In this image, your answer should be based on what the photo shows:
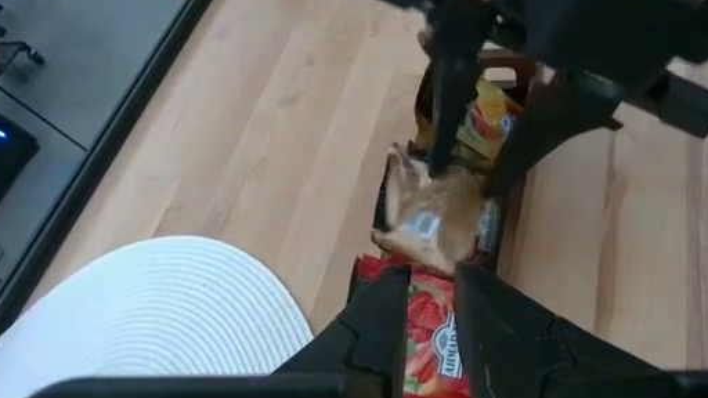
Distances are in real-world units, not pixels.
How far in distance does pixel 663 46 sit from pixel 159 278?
0.389 meters

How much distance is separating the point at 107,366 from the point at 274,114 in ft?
0.859

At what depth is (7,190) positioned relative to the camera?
2.217m

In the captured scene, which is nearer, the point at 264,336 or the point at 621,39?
the point at 621,39

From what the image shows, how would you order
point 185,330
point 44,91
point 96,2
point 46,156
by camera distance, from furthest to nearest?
1. point 96,2
2. point 44,91
3. point 46,156
4. point 185,330

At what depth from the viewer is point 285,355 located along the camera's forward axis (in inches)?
12.51

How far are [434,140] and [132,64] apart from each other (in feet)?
8.328

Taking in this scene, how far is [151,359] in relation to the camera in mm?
357

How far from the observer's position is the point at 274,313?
13.31 inches

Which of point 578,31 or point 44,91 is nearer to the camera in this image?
point 578,31

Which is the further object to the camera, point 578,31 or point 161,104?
point 161,104

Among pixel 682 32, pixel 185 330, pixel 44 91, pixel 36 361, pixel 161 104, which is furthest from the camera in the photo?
pixel 44 91

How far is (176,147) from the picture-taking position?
48.1cm

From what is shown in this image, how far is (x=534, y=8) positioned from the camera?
6.89 inches

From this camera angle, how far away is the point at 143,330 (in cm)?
37.4

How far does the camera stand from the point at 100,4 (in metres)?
2.843

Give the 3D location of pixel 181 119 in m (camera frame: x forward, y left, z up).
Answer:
(0.500, 0.187, 0.087)

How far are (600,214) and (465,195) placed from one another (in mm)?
113

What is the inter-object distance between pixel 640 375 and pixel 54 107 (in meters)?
2.922

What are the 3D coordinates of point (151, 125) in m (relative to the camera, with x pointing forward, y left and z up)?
(0.514, 0.226, 0.083)

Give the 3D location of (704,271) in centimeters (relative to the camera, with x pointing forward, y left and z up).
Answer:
(24.7, -20.6, -4.3)

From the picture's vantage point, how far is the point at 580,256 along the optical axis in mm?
278

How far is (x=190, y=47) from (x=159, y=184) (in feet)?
0.663
